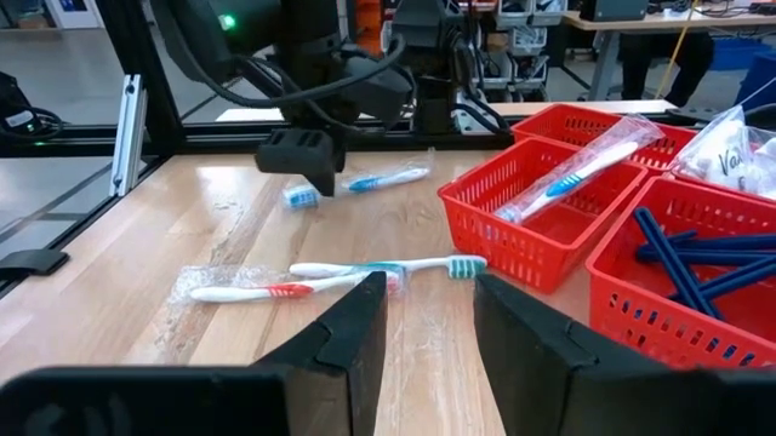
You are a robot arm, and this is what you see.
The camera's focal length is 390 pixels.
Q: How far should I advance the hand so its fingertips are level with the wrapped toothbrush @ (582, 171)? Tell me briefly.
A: About 23.5 cm.
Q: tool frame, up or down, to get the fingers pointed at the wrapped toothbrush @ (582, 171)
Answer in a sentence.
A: Shift down.
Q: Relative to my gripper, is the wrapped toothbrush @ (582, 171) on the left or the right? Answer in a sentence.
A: The answer is right.
